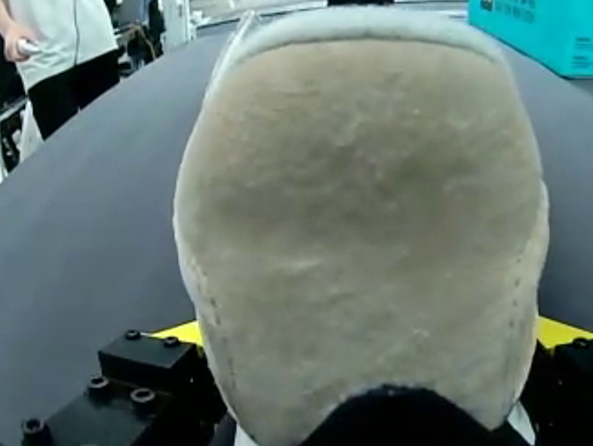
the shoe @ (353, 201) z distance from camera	0.057 m
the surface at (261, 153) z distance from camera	0.058 m
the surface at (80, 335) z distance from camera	0.167 m
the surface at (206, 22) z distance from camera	1.209 m
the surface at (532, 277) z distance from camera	0.058 m
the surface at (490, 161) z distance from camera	0.053 m
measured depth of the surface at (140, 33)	1.994 m
